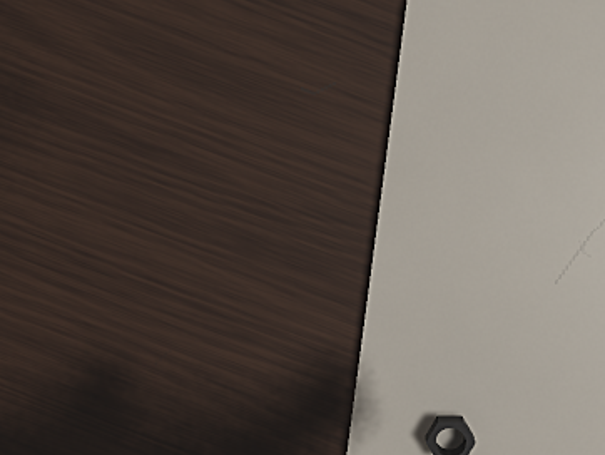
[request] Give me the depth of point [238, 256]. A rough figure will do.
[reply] About 17cm.
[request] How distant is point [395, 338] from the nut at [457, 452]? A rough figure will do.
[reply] About 3cm.
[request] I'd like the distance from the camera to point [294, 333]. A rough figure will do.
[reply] About 17cm.
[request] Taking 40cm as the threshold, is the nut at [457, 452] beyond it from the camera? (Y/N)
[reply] N.
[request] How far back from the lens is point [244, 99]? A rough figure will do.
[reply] About 17cm.
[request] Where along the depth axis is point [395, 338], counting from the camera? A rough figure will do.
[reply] About 17cm.
